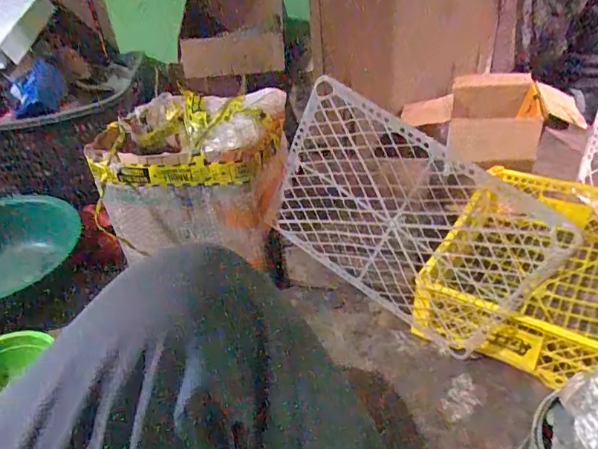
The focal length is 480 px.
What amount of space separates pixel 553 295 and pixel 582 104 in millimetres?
891

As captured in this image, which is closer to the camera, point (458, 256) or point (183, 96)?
point (458, 256)

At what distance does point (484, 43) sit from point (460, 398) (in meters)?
1.107

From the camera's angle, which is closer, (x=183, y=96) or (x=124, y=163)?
(x=124, y=163)

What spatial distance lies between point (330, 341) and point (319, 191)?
291 mm

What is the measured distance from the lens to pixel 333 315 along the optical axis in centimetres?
93.6

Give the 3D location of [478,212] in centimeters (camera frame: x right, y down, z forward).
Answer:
(26.1, -1.7, 70.8)

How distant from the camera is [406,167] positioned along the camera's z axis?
2.428ft

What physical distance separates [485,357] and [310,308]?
1.081 feet

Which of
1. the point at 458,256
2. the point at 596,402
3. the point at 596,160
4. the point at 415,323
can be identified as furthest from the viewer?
the point at 596,160

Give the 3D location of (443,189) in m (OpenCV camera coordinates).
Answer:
(0.215, -0.052, 0.723)

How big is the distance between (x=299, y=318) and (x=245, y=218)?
0.231 meters

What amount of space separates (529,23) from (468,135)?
1.907ft

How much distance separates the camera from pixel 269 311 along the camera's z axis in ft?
3.196

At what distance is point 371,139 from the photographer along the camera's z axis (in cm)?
77.1

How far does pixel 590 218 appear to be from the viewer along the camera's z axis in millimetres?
994

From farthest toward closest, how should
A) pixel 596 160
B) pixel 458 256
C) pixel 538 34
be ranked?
1. pixel 538 34
2. pixel 596 160
3. pixel 458 256

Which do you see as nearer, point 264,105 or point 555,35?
point 264,105

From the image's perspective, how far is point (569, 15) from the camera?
144.6 cm

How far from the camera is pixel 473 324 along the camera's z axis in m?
0.797

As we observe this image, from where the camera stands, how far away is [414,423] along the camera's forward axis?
749 mm

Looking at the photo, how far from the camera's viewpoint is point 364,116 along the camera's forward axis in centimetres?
76.1

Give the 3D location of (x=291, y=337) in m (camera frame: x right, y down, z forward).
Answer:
(-0.016, 0.229, 0.966)
